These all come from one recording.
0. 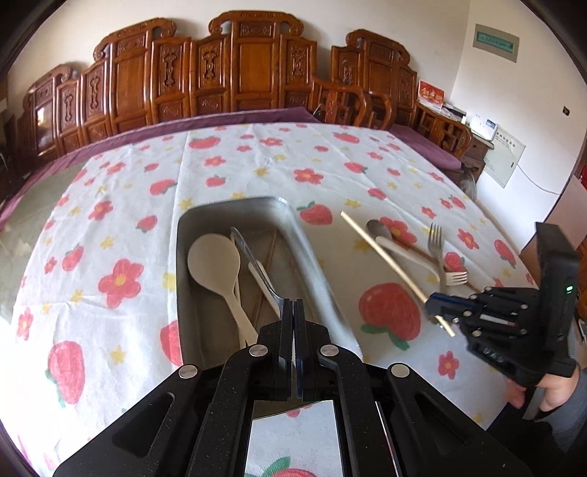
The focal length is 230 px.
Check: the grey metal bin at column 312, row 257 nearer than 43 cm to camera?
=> yes
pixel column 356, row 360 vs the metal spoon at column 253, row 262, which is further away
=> the metal spoon at column 253, row 262
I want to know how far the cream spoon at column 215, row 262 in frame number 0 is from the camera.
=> about 22.3 cm
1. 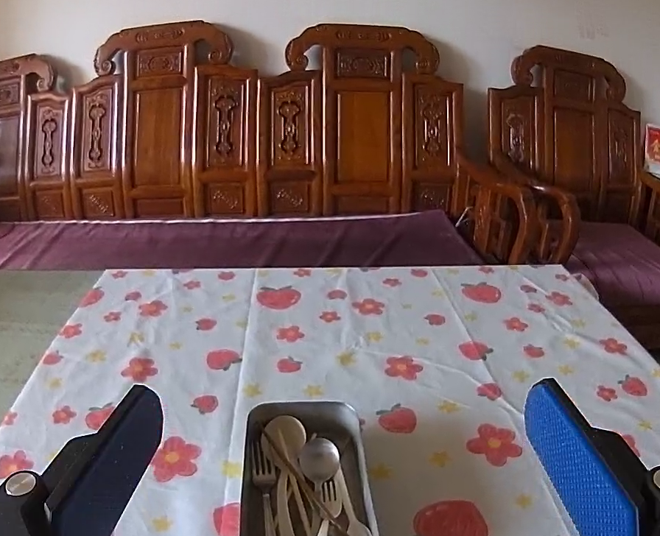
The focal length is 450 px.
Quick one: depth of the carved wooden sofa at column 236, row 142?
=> about 145.3 cm
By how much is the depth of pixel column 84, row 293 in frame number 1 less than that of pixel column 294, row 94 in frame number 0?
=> 25.2 cm
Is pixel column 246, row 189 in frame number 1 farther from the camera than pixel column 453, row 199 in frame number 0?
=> yes
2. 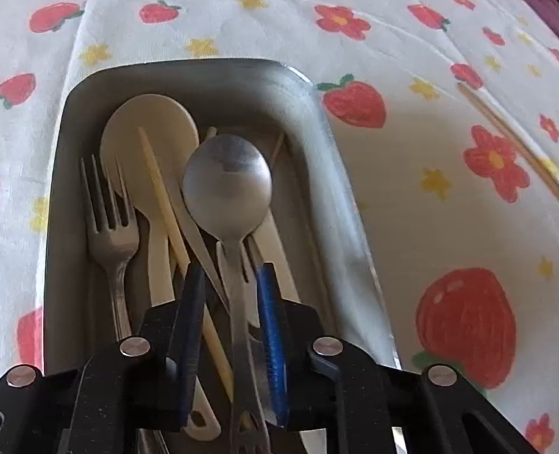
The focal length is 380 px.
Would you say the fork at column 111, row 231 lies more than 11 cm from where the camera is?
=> yes
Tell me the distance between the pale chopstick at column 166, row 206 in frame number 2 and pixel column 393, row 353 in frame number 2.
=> about 11.8 cm
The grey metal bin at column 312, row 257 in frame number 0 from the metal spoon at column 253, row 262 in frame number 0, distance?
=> about 7.4 cm
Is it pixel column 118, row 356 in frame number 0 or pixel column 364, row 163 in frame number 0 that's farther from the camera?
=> pixel column 364, row 163 in frame number 0
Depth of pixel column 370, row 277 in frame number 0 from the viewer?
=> about 25.6 cm
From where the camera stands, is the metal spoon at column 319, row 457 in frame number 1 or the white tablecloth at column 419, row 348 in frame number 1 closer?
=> the metal spoon
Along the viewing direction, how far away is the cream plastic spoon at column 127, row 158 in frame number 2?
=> about 17.4 cm
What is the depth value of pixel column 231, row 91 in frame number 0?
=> about 94.5 cm
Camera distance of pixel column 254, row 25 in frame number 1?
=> about 137.4 cm
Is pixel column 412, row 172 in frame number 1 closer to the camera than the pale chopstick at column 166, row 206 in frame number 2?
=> no
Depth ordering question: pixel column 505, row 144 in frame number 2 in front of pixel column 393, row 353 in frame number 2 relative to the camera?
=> no
